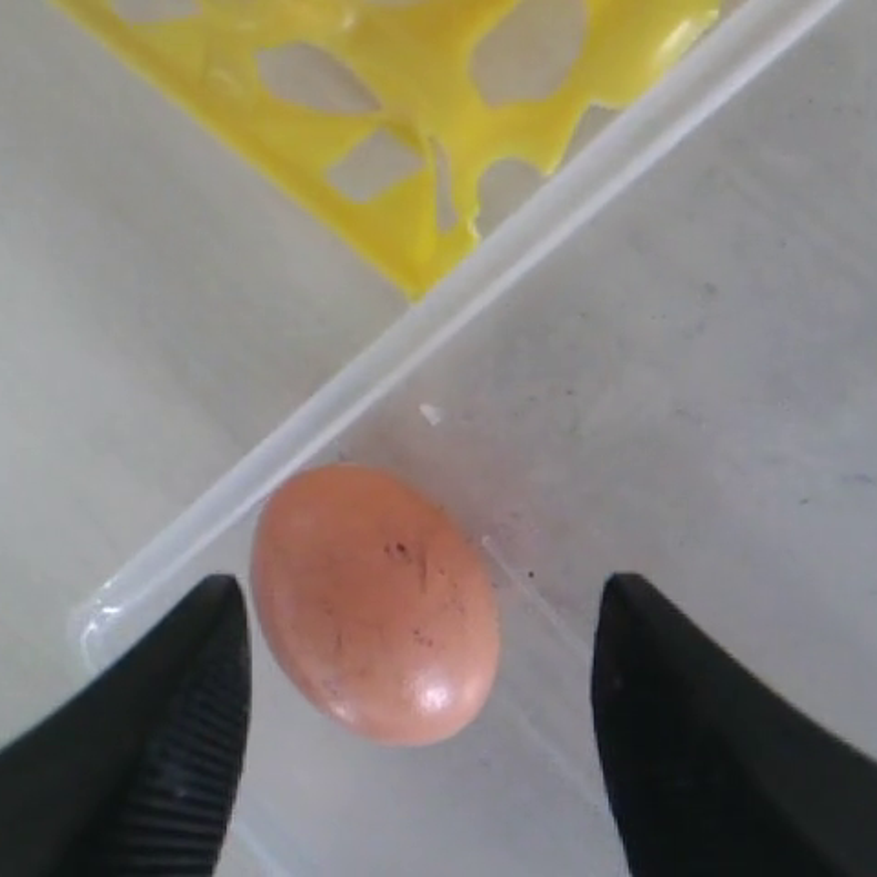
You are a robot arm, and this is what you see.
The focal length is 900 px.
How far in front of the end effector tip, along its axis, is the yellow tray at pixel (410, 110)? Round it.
8 centimeters

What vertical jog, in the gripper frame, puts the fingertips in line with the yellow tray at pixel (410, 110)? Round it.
6 centimeters up

